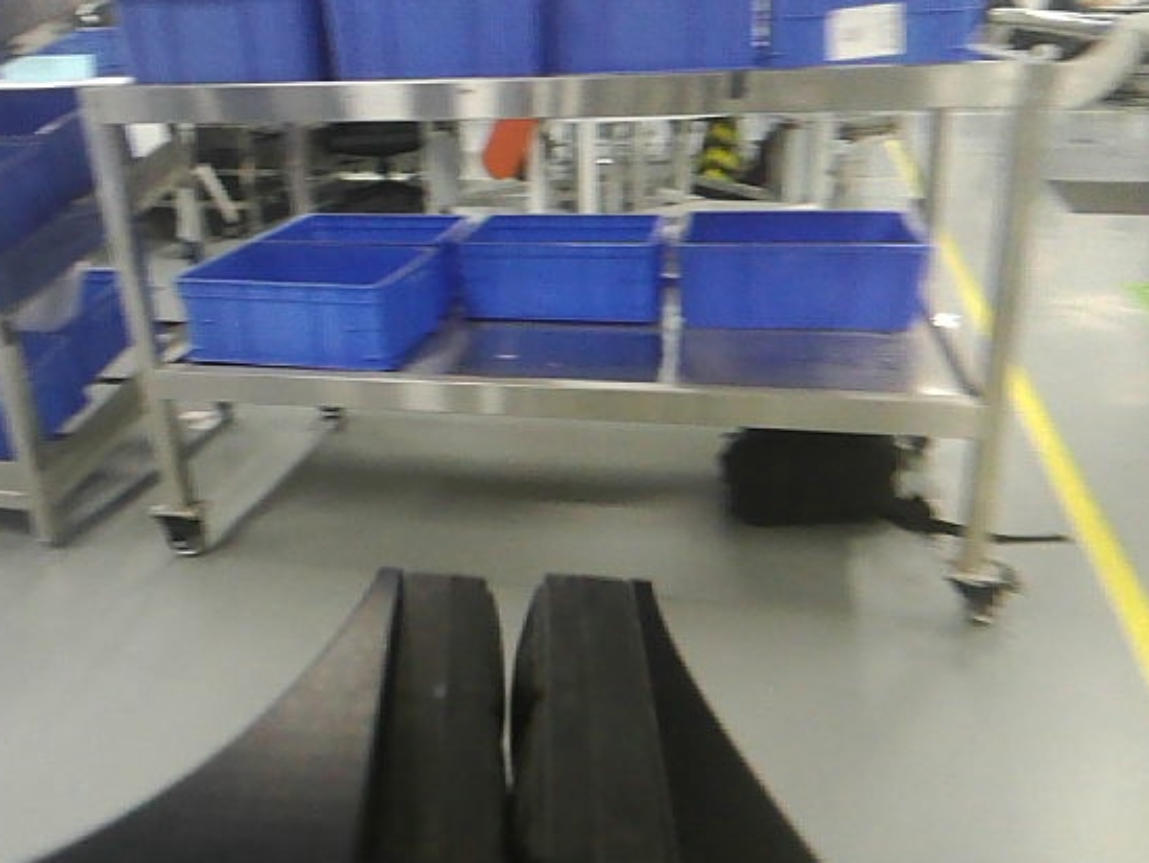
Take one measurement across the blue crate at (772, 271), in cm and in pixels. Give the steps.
True size ≈ 42.5 cm
Opposite edges: (682, 271), (924, 271)
Size in pixels = 924 − 682 = 242 px
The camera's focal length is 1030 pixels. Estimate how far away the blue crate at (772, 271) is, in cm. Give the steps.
Distance = focal length × true size ÷ size in pixels = 1030 × 42.5 ÷ 242 = 180.9 cm
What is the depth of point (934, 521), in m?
1.943
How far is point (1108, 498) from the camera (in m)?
2.064
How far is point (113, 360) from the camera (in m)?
2.465
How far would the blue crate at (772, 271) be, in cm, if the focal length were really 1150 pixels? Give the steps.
Distance = focal length × true size ÷ size in pixels = 1150 × 42.5 ÷ 242 = 202.0 cm
